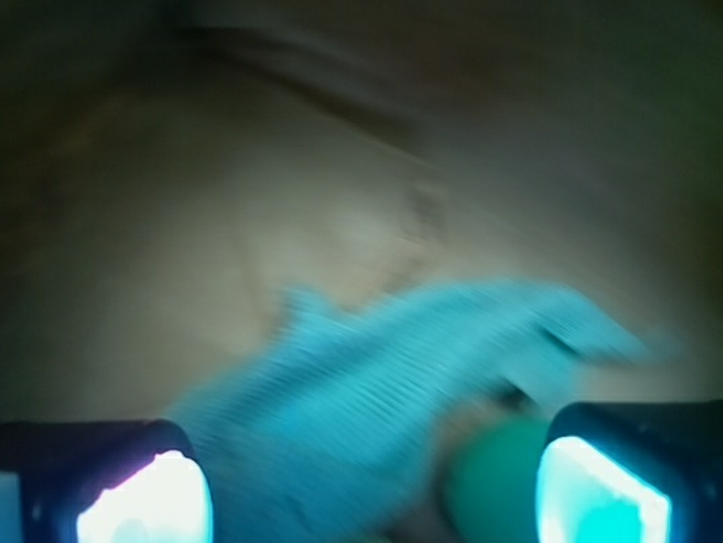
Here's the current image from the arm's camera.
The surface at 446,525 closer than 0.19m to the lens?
Yes
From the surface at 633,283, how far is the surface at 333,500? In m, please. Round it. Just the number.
0.12
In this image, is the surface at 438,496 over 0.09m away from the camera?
Yes
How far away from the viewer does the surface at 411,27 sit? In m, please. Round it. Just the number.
0.12
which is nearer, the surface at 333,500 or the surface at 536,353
surface at 333,500
